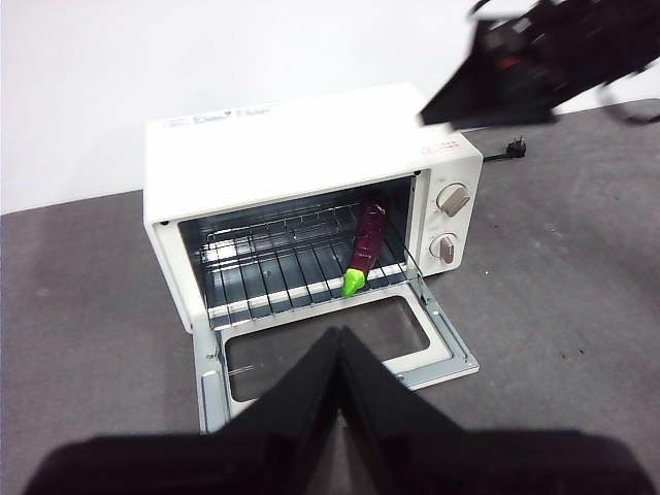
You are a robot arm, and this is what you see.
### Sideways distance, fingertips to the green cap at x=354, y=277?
right by 1.7 cm

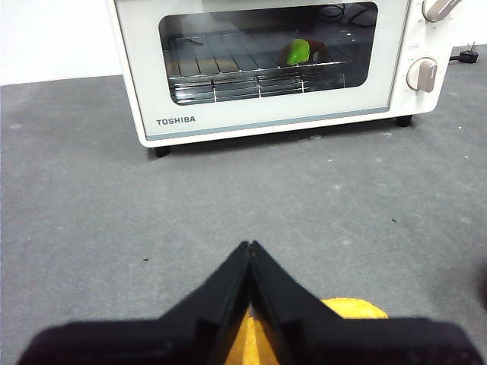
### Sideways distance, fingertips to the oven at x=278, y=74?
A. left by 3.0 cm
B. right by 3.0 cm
B. right by 3.0 cm

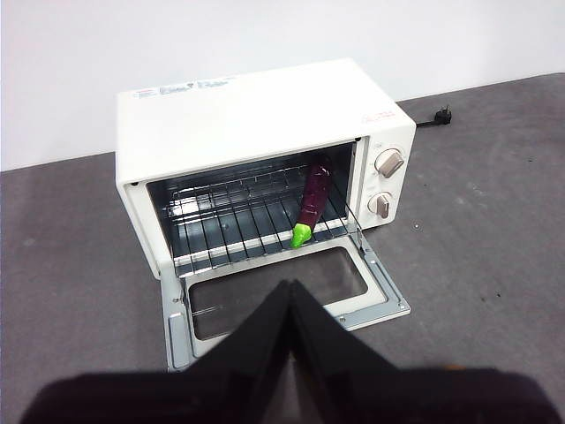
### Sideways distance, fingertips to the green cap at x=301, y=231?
right by 1.4 cm

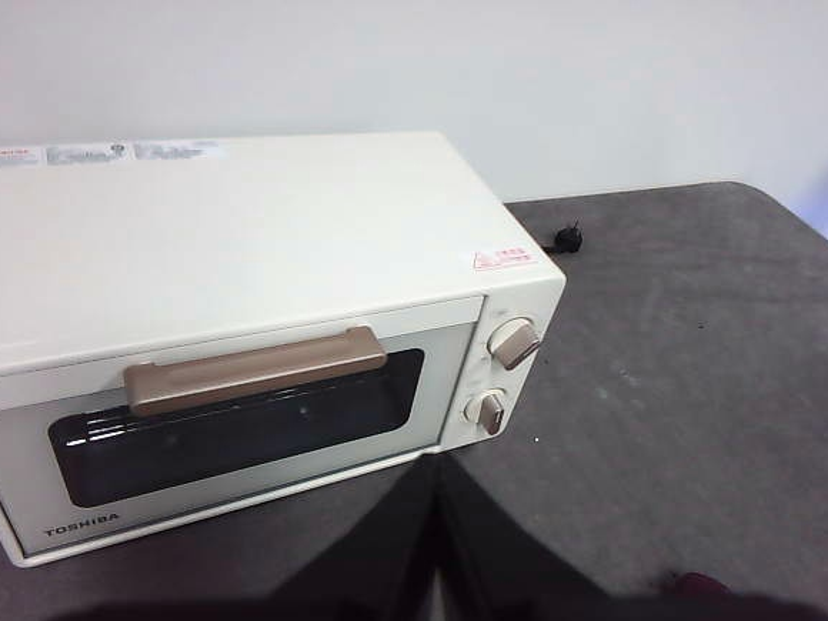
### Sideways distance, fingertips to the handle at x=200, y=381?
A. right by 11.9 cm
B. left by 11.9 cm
B. left by 11.9 cm

